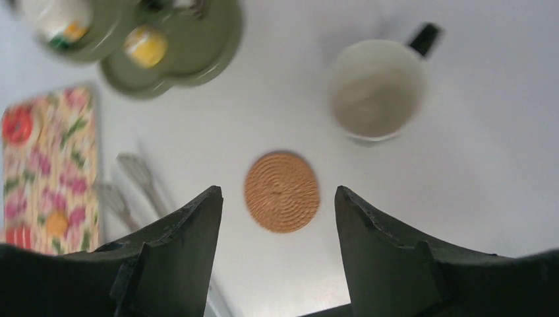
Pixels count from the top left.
If I poke the floral rectangular tray at (49, 133) on its right side, will it slide toward the centre of the photo?
no
If someone looks at a mirrored copy of this photo, which side, right or left, should they search for the floral rectangular tray at (49, 133)?
right
